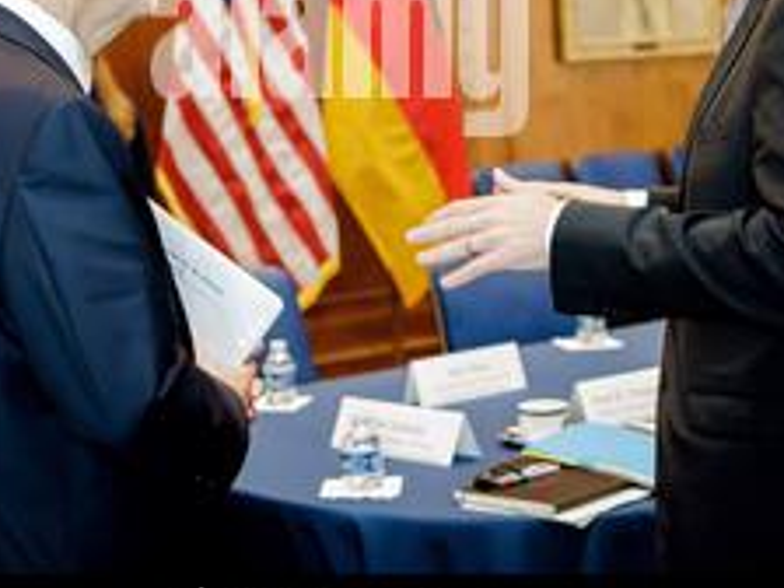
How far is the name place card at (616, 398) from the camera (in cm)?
288.4
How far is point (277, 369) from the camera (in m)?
3.15
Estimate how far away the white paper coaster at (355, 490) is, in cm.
250.2
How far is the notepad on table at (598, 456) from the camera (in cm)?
259.4
